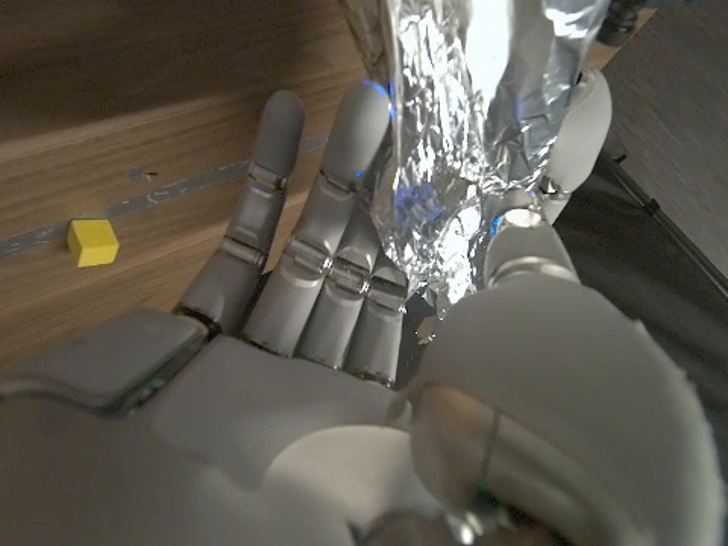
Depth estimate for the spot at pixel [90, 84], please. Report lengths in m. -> Depth: 0.189 meters.
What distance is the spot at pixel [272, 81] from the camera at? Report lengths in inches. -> That's 10.3 inches.
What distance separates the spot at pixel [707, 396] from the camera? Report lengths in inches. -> Roughly 27.8 inches from the viewpoint.
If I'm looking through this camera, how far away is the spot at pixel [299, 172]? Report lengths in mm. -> 380 millimeters.
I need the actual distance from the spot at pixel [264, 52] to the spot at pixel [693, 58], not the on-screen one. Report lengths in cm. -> Somewhere around 188.9 centimeters.
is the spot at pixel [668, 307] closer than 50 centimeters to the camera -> no
